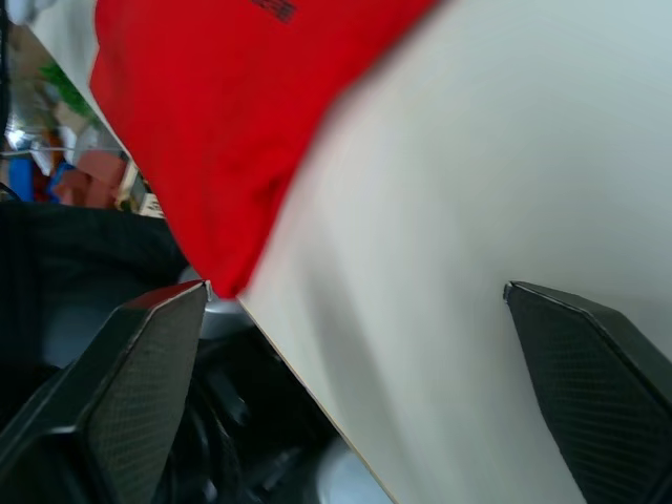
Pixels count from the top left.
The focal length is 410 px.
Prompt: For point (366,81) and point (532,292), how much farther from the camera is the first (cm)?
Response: Point (366,81) is farther by 4.4 centimetres.

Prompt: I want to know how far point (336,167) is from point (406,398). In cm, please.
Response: That's roughly 8.0 centimetres.

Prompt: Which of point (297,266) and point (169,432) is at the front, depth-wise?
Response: Point (169,432) is the nearer one.

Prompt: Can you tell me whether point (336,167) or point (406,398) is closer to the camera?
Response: Point (406,398) sits closer.

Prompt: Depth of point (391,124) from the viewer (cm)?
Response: Its depth is about 12.9 centimetres.

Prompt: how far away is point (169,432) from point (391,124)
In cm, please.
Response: Just about 10.2 centimetres.

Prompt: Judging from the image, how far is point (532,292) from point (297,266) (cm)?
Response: About 9.4 centimetres, straight-line.

